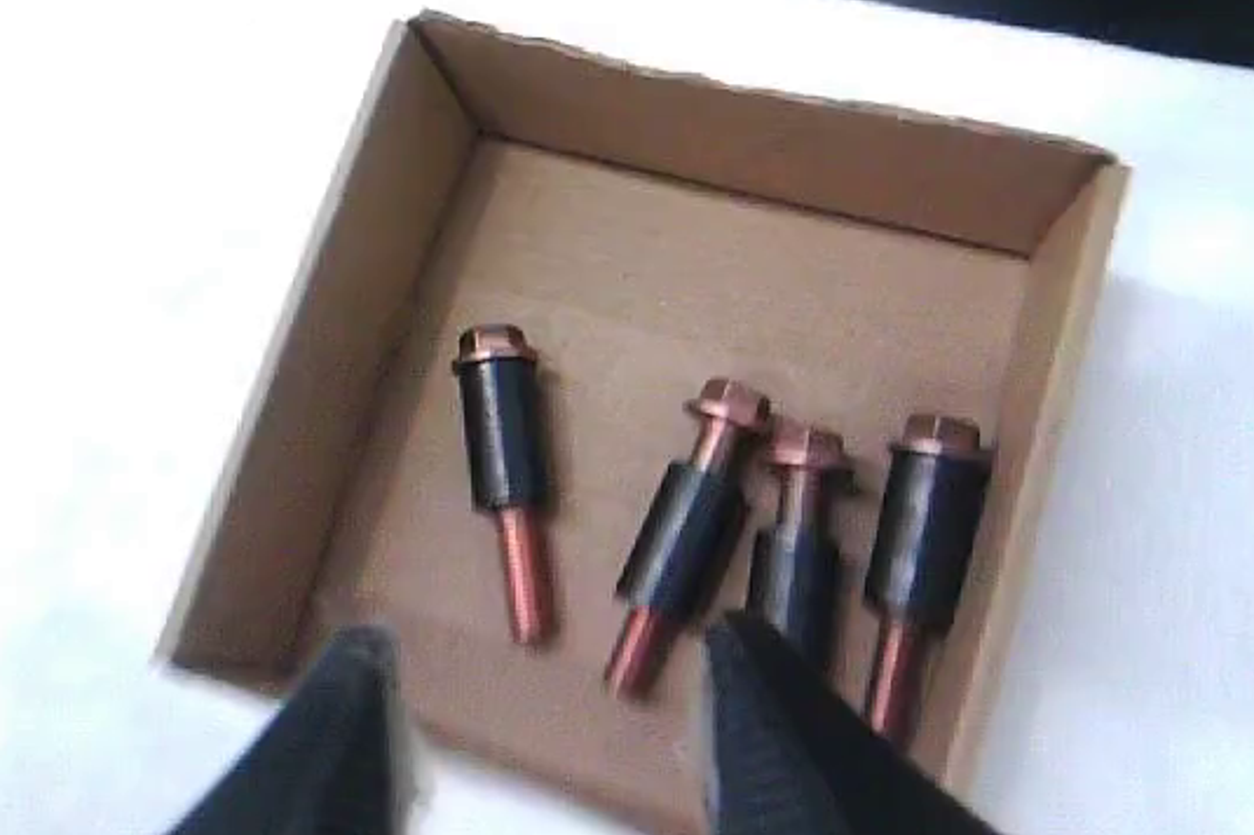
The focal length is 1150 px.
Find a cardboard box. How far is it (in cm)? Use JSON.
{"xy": [875, 263], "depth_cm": 27.9}
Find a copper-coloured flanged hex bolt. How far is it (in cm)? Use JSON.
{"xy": [692, 526], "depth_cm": 25.4}
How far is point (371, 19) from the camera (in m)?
0.318
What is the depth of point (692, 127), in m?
0.260
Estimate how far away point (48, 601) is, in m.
0.289
